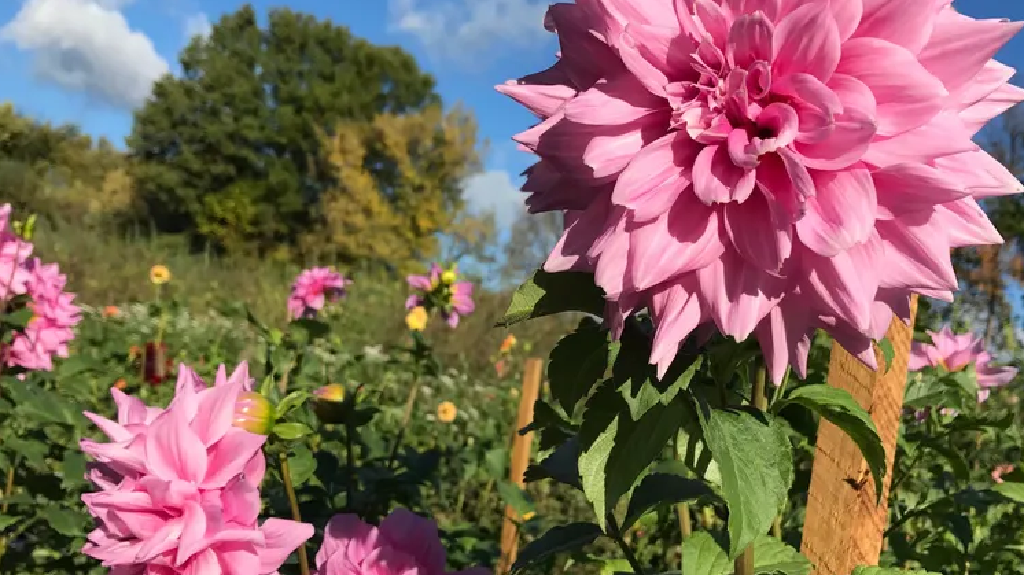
Please compute the straight-line distance between the wooden stake @ (850, 475) and the dahlia stem @ (304, 564). In meters, please.
0.333m
If I'm looking through this camera, how far away is the wooden stake @ (850, 475), in meters?
0.634m
What's the range from the camera to the dahlia stem @ (304, 564), in meters?
0.644m
